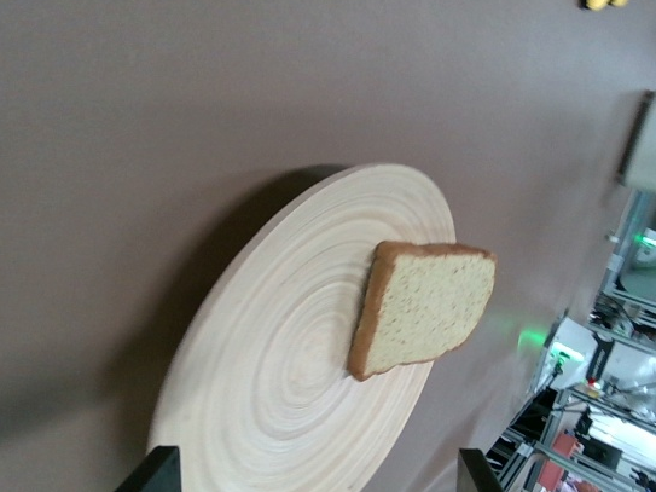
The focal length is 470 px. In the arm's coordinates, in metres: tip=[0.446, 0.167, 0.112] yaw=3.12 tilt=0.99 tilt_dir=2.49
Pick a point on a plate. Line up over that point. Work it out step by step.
Plate: at (285, 397)
Spot straight below the gripper: (137, 324)
Gap right in the image ≈ 0.074 m
Gap up in the image ≈ -0.109 m
Image right, in the arm's axes = (cos(yaw), sin(yaw)) = (cos(3.12), sin(3.12)) = (-1.000, 0.022)
Image up, in the arm's axes = (-sin(yaw), cos(yaw)) = (-0.022, -1.000)
Move = gap right × image right + gap up × image up = 0.074 × (-1.000, 0.022) + (-0.109) × (-0.022, -1.000) = (-0.072, 0.111) m
Goal = tip + move = (0.446, 0.167) + (-0.072, 0.111) = (0.374, 0.278) m
Distance to move = √((-0.072)² + 0.111²) = 0.132 m
Lined up already (within 0.02 m)? 0.132 ≥ 0.02, so no
